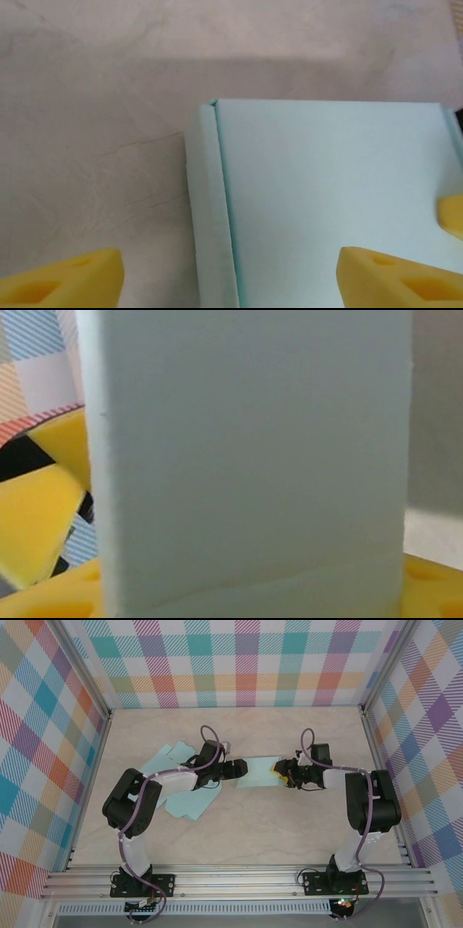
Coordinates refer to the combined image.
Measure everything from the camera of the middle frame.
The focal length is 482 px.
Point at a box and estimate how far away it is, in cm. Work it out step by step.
Pixel: (249, 418)
Edge pixels: (89, 447), (407, 447)
Span in the image = 407 - 89 = 318 px
True span ≈ 4.2 cm
Distance = focal length · true span / span in the image = 482 · 4.2 / 318 = 6.4 cm
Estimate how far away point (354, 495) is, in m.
0.066
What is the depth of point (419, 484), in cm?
13.1
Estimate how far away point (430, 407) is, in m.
0.120
